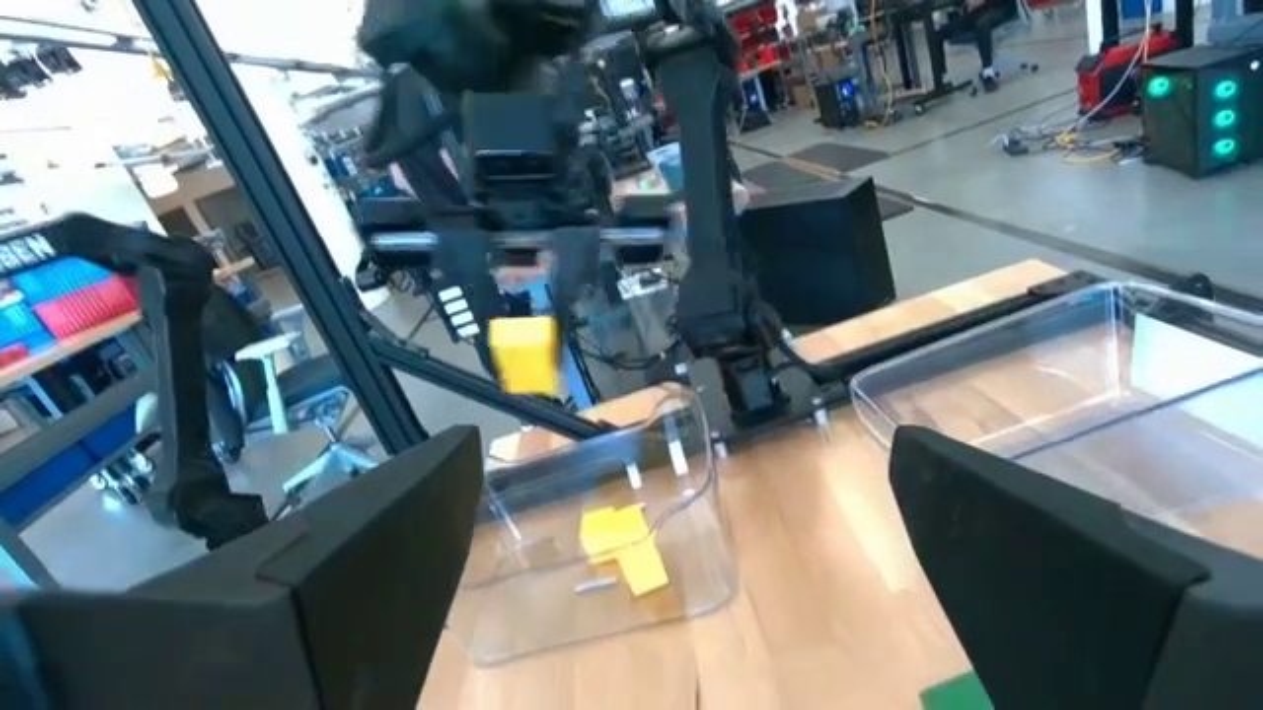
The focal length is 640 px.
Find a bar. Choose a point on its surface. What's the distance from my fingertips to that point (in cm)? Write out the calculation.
Where the fingertips would meet: at (691, 458), depth ≈ 10.9 cm
Bar: at (525, 355), depth ≈ 33.3 cm
Forward = object depth − fingertip depth = 33.3 − 10.9 = 22.4 cm
Right of the fingertips ≈ -6.4 cm
Down from the fingertips ≈ -1.5 cm
Total distance = √(forward² + right² + down²) = √(22.4² + (-6.4)² + (-1.5)²) = 23.3 cm
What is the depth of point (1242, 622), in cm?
5.1
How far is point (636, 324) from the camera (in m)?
2.86
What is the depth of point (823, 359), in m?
0.71
